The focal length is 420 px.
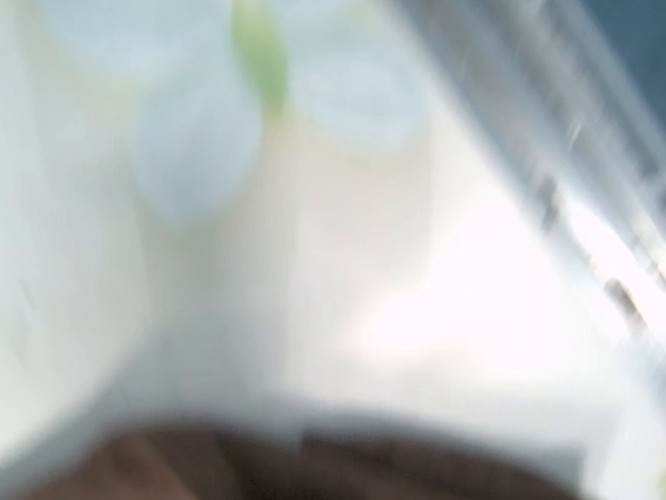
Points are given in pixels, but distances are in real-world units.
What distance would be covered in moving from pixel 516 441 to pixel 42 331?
152 millimetres

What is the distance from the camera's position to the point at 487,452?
0.452 ft

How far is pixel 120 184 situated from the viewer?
118mm

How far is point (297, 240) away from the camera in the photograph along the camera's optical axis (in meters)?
0.128

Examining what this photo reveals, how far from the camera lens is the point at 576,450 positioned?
0.474 feet

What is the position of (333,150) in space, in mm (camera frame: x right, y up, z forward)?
(0, 27, 132)

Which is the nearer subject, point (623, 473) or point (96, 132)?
point (96, 132)

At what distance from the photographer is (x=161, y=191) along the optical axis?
120mm

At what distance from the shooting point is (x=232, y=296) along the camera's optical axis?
12.3 cm

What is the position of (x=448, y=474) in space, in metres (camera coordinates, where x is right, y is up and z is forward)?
(0.037, -0.069, 0.134)

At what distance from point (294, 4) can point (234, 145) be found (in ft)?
0.140

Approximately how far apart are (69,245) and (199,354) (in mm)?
47

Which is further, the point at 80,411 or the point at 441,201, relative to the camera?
the point at 441,201

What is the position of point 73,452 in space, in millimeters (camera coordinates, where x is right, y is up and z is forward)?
(-76, -56, 111)

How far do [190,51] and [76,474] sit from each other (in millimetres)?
118

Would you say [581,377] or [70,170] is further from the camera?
[581,377]

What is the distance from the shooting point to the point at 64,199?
0.375 feet

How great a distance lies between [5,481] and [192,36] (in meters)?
0.132

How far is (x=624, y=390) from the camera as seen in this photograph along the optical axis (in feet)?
0.492

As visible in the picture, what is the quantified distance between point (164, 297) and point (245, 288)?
0.024 m

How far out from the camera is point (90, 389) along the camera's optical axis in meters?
0.113
